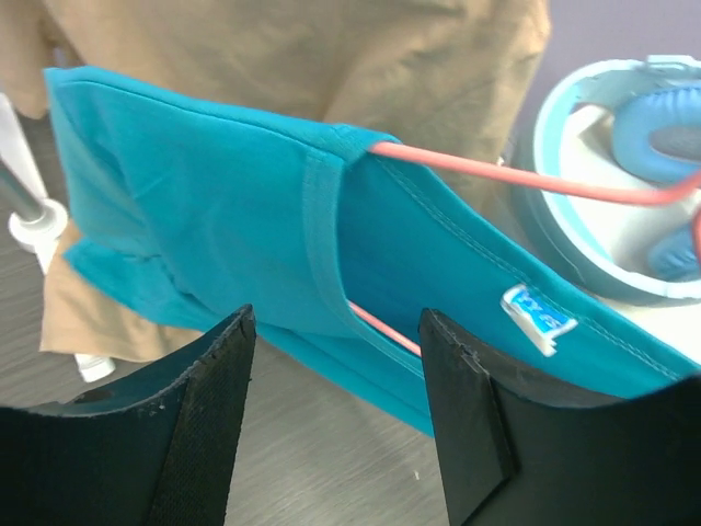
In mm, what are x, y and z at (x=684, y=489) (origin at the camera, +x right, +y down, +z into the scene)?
(32, 22, 41)

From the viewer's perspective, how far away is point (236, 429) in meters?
0.123

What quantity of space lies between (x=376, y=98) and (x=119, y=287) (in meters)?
0.337

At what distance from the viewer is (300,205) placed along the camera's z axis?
0.156 m

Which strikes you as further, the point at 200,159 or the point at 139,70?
the point at 139,70

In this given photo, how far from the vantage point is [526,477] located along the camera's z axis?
0.222 feet

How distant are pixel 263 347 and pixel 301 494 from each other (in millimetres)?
158

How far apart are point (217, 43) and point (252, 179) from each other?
214mm

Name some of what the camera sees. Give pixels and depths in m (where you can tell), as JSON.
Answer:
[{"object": "pink wire hanger", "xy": [493, 168]}, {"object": "tan shirt", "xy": [329, 55], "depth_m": 0.297}, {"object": "teal t-shirt", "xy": [186, 186], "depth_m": 0.182}]

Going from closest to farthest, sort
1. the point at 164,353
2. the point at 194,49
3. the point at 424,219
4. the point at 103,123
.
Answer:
the point at 424,219 < the point at 103,123 < the point at 194,49 < the point at 164,353

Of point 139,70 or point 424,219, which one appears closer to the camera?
point 424,219

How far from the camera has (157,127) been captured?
16.3cm

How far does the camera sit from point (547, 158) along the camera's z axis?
0.287 m

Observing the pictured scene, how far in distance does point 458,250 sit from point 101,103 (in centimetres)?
14.9

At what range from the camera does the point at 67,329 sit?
43.1 centimetres

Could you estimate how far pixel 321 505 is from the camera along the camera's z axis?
0.443m

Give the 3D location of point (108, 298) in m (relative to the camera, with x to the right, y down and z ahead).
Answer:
(-0.262, 0.036, 0.461)

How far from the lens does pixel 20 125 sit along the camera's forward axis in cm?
50.7
